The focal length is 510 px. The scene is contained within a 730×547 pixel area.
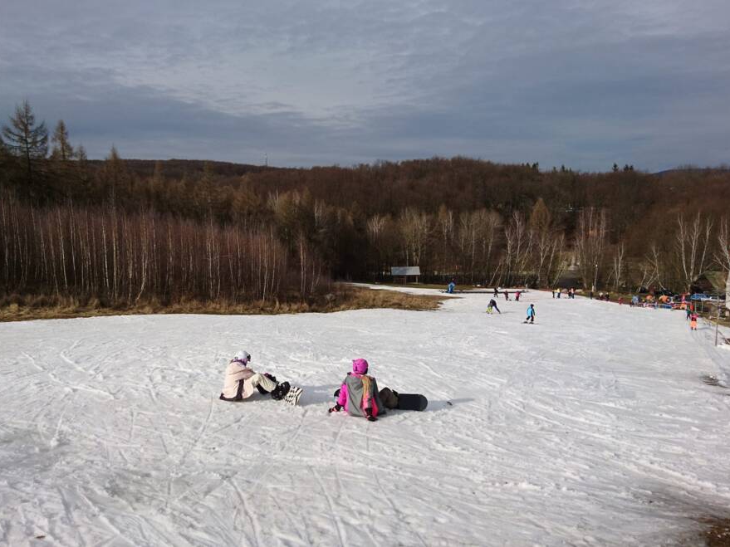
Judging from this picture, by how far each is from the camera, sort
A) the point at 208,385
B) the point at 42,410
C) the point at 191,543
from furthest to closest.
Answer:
the point at 208,385 → the point at 42,410 → the point at 191,543

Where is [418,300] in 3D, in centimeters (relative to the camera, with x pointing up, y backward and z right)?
(-241, -4689, 477)

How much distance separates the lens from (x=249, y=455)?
27.6 ft

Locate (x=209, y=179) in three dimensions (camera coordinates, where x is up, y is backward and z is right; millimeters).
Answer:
(12440, -66310, -20655)

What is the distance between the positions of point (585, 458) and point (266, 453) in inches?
221

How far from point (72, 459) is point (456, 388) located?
937 cm

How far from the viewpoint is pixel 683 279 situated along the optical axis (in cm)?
6697

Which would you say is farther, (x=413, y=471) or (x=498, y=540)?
(x=413, y=471)

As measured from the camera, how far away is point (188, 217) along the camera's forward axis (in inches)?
2167

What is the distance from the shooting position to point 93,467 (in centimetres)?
752

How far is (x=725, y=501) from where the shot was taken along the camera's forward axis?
7.98m

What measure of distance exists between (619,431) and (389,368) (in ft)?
21.8

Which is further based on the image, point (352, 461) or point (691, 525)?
point (352, 461)

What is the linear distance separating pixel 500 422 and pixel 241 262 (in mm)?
32628

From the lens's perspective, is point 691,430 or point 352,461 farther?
point 691,430

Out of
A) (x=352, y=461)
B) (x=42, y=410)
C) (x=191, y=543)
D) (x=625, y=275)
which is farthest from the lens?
(x=625, y=275)

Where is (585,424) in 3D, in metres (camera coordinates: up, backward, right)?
(-3.26, -11.49, 4.72)

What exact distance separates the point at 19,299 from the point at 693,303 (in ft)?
163

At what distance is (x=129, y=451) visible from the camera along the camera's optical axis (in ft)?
27.2

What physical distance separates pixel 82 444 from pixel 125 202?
4796 cm

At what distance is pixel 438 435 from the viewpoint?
9.99 metres

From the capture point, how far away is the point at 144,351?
16.4m

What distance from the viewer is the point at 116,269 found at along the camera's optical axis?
115ft
